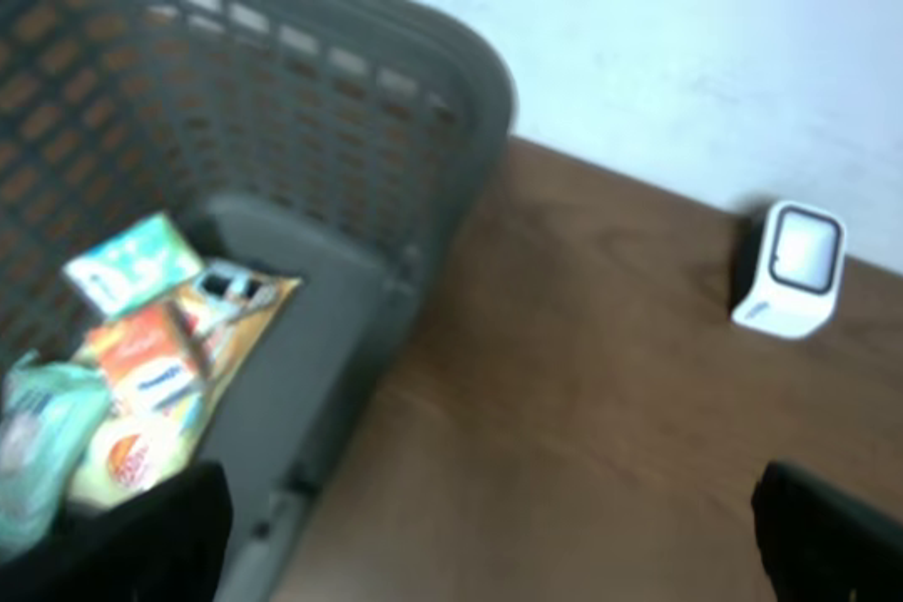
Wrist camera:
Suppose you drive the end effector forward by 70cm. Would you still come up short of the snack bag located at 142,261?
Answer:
No.
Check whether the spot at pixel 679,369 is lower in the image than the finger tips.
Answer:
No.
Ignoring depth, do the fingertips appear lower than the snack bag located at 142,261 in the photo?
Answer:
Yes.
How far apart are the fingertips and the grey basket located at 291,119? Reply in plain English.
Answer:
I estimate 38.5cm.
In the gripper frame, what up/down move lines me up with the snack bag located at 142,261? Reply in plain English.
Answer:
It's 7.9cm down in the gripper's frame.
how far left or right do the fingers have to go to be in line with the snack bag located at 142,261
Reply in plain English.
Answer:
It's 25.9cm to the left.
